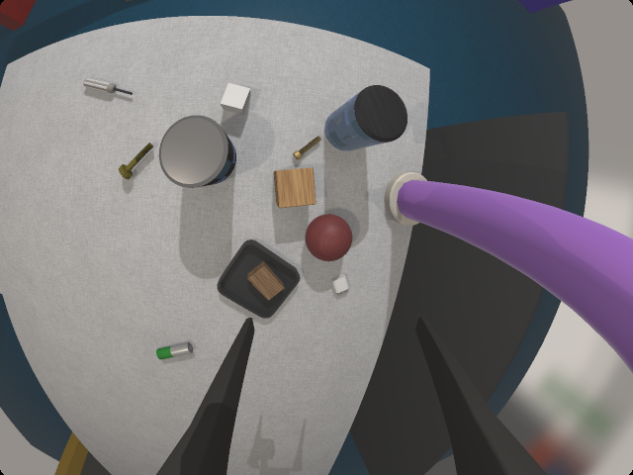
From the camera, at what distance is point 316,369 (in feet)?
1.445

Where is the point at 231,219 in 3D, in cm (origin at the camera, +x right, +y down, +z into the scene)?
(-12.2, -2.6, 33.7)

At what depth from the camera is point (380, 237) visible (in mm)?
401

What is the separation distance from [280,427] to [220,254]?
1.505ft

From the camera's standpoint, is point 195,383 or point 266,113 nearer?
point 266,113

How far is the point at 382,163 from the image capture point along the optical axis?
1.217 feet

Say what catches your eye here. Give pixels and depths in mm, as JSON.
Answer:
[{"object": "cube", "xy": [295, 187], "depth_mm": 301}, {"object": "tray", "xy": [244, 290], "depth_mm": 363}, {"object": "plug", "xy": [340, 284], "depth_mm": 390}, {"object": "bolt", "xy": [306, 147], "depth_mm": 329}, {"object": "can", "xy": [197, 152], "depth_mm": 207}, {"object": "block", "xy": [265, 281], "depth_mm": 347}]

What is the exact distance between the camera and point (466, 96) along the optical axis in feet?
3.914

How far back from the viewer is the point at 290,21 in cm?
87.4

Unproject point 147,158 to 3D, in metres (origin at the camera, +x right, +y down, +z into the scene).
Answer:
(-0.245, -0.114, 0.283)

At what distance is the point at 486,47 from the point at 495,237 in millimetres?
2077

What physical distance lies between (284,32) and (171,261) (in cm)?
39.6

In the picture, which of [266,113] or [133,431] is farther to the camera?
[133,431]

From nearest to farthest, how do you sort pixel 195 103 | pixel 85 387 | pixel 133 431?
pixel 195 103, pixel 85 387, pixel 133 431

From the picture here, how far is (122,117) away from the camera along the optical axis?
25.4 cm

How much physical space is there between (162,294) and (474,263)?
710mm

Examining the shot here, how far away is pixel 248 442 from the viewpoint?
1.526ft

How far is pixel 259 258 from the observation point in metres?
0.357
